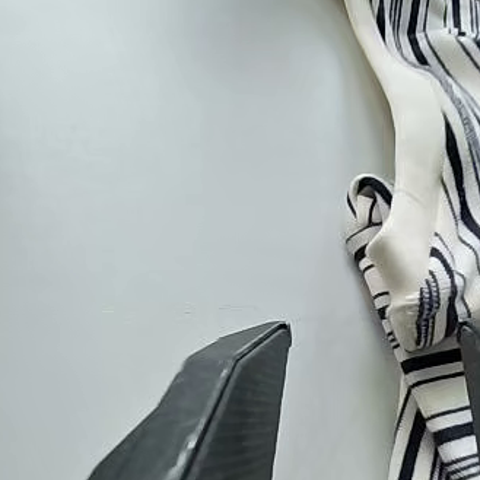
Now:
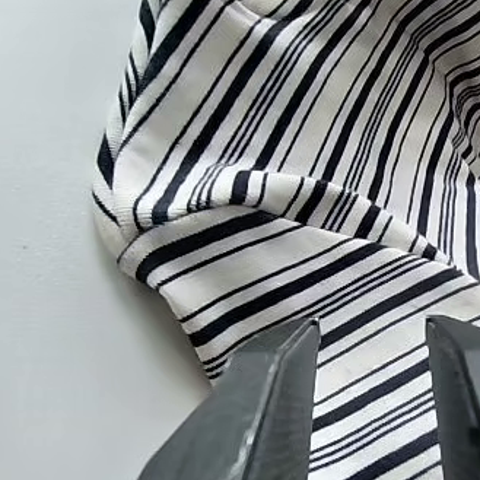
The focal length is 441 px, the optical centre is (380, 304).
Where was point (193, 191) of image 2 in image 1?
moved
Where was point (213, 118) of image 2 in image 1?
moved
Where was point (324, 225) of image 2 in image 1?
moved
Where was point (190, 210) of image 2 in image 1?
moved
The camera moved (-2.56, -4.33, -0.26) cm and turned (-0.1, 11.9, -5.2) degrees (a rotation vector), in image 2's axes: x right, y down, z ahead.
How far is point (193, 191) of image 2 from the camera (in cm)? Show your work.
In image 1: it moved, so can't triangulate
Depth by eye ~ 12.8 cm
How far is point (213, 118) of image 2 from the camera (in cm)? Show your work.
In image 1: it moved, so can't triangulate
Depth by eye ~ 14.2 cm
